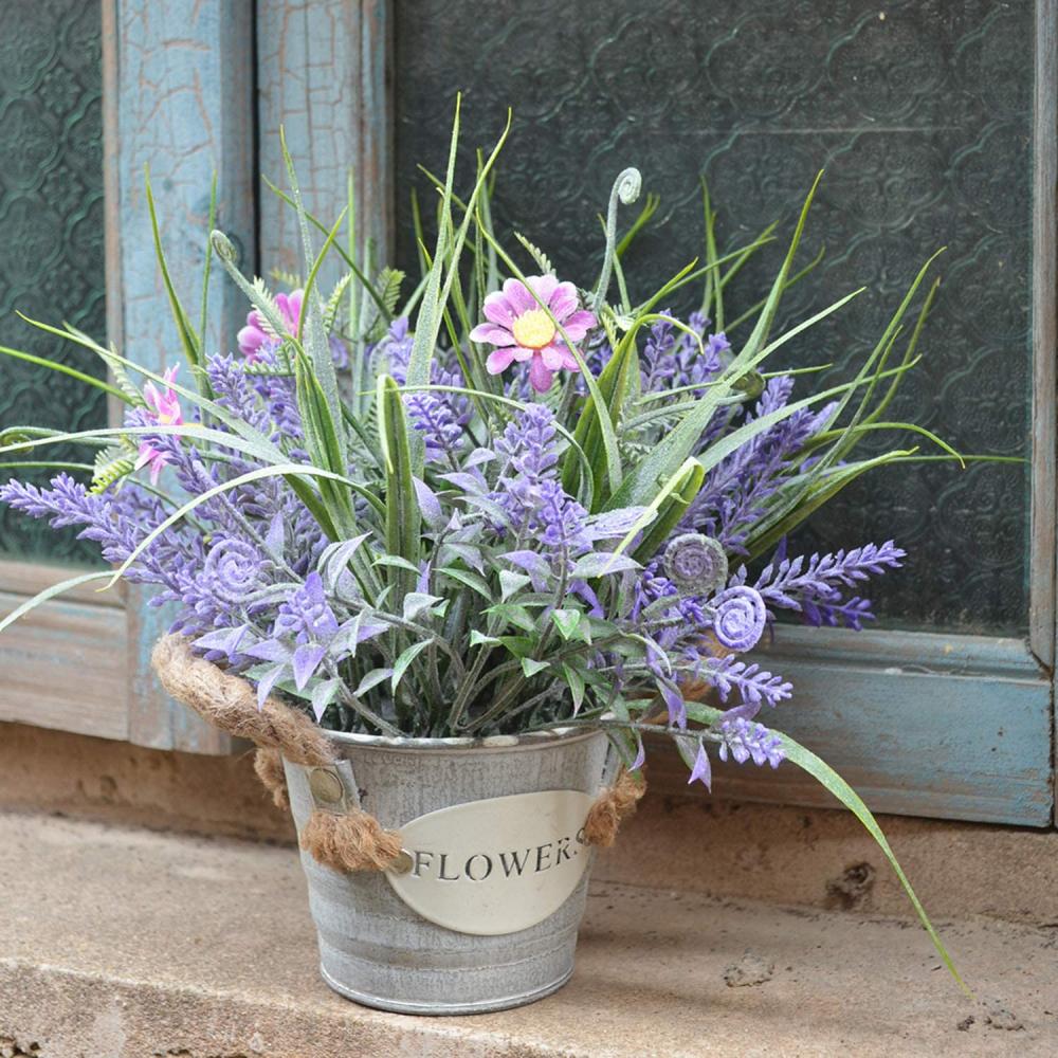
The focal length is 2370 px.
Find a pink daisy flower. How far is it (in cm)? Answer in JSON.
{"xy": [533, 328], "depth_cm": 103.8}
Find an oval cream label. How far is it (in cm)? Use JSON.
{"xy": [496, 860], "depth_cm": 105.2}
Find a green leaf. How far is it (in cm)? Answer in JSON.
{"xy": [854, 808], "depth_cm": 97.5}
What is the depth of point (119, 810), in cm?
139.0
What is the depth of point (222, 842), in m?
1.352
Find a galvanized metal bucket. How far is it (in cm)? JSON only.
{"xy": [405, 937], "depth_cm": 106.1}
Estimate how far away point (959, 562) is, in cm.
120.1
